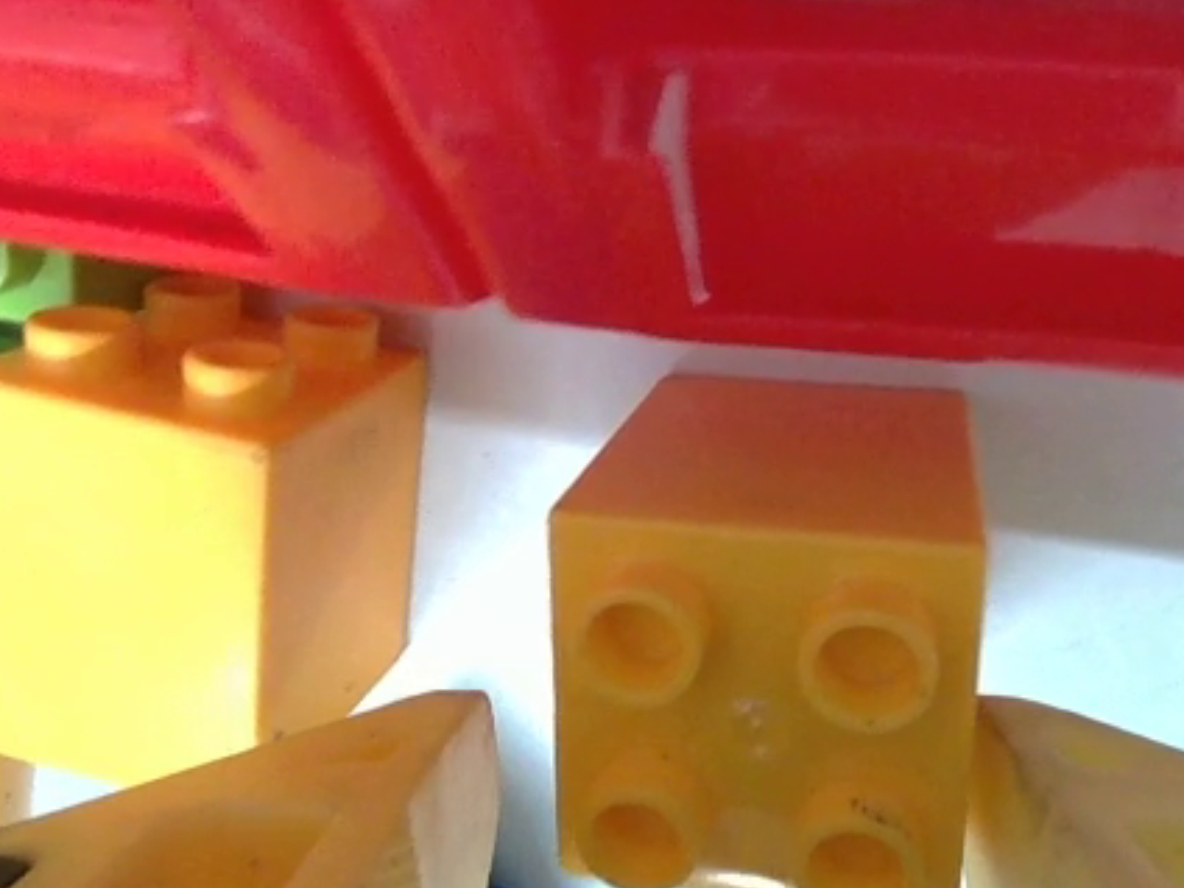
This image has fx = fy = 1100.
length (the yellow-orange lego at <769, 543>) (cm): 5
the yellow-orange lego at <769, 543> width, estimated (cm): 3
